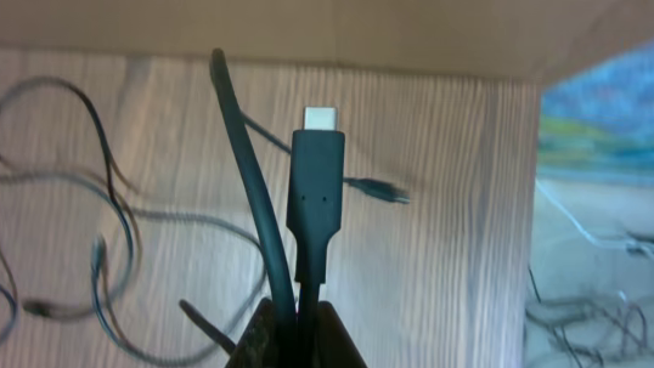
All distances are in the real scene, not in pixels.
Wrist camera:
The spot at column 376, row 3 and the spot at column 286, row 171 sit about 0.187 metres from each other.
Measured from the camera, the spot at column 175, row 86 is 0.406 metres away.
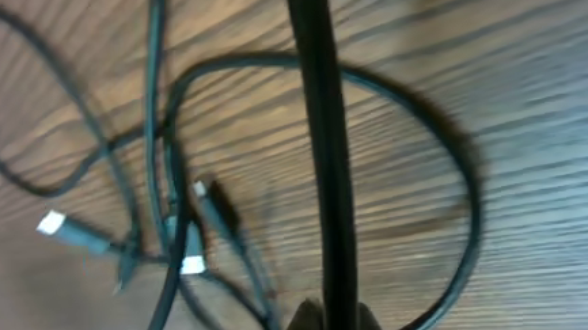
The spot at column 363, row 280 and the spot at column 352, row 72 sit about 0.095 metres from each other.
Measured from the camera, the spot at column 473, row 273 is 0.159 metres away.
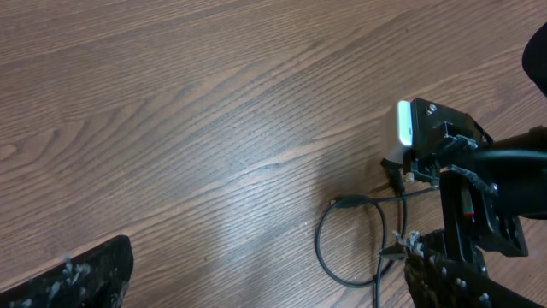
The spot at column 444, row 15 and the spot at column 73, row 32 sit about 0.526 metres from each other.
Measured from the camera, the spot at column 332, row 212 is 0.320 metres away.
